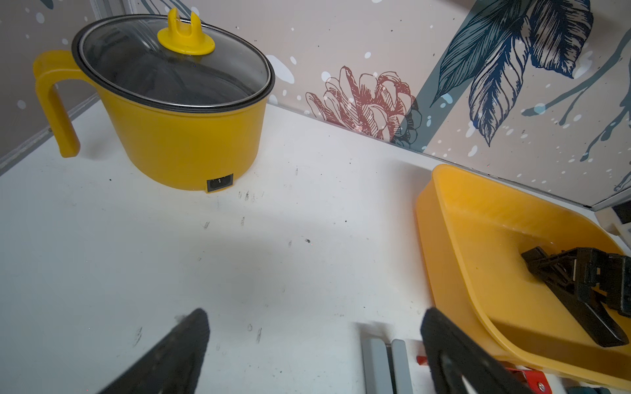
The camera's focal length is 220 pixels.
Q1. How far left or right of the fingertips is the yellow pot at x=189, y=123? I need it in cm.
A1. 11.0 cm left.

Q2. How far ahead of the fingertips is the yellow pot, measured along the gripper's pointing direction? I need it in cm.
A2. About 13.8 cm.

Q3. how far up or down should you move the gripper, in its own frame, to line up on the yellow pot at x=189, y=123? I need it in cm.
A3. 5.1 cm up.

